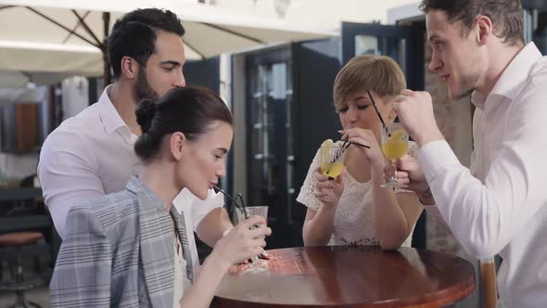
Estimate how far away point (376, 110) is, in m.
2.69
